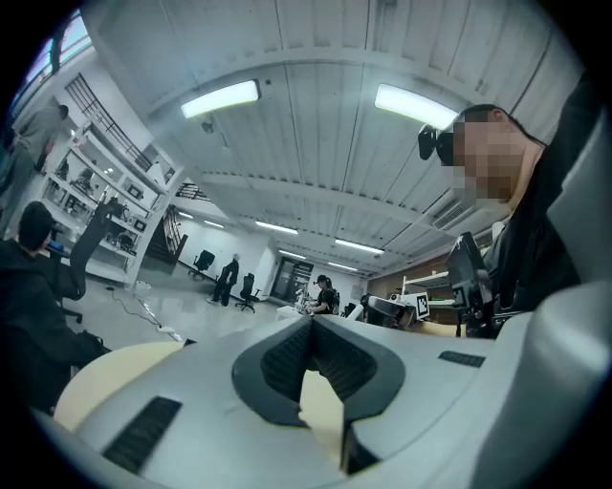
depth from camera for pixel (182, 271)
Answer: 446cm
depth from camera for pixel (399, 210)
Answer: 219cm
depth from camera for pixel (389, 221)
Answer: 266cm
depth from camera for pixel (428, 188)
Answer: 164cm
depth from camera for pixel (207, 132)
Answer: 134cm
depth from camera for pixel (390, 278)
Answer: 459cm
